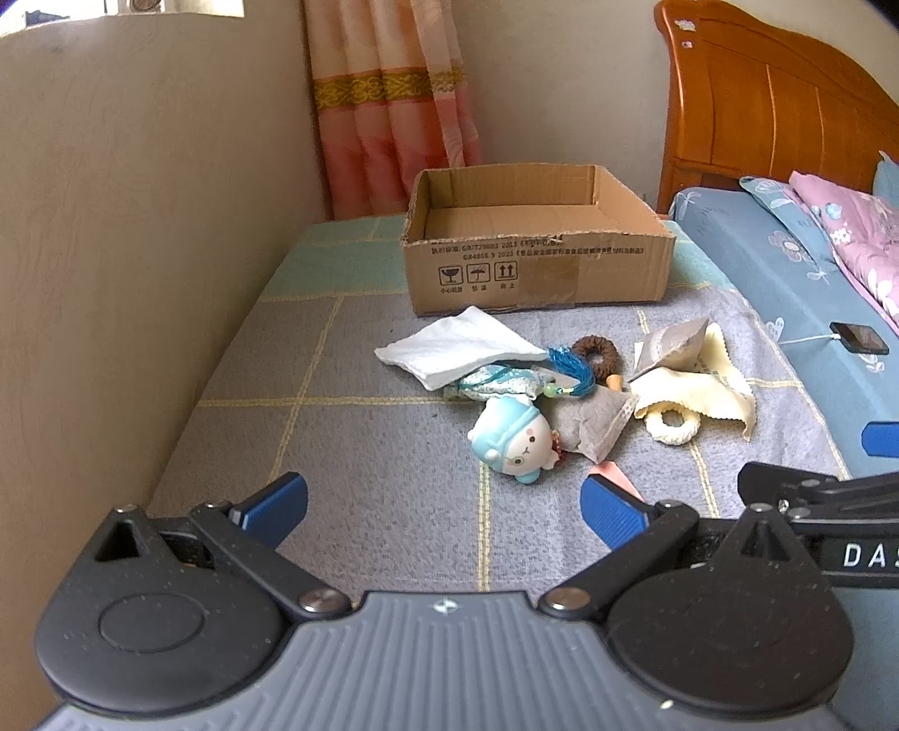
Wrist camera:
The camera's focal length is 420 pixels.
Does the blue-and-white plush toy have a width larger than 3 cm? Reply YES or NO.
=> YES.
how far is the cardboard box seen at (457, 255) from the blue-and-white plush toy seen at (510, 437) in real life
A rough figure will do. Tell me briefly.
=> Straight line: 18 cm.
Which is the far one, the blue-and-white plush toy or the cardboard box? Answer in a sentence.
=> The cardboard box is the more distant one.
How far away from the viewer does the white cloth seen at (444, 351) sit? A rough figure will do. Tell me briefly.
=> Approximately 31 cm.
